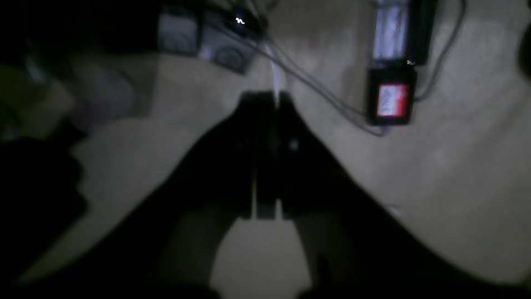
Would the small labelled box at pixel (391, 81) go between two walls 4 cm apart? No
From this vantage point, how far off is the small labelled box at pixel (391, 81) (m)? 0.620 m
